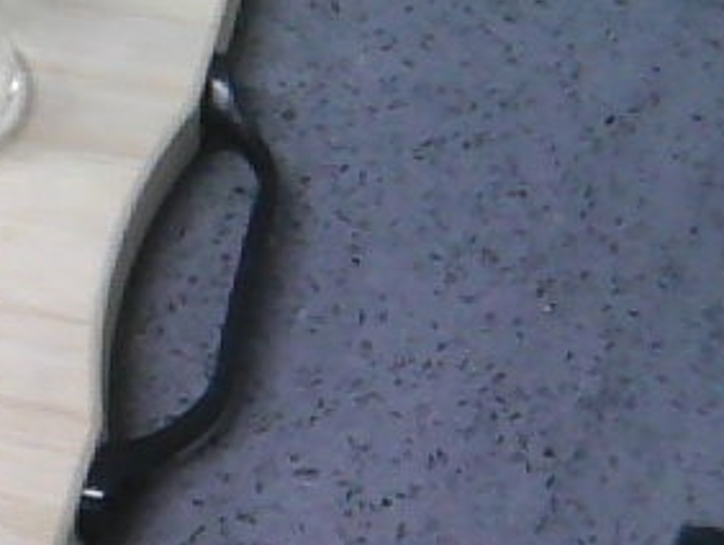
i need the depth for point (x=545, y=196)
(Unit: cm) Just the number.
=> 28.0
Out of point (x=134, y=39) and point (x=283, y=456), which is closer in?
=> point (x=283, y=456)
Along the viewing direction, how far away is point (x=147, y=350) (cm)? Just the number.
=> 24.9
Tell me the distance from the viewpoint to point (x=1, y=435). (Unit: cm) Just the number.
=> 21.7
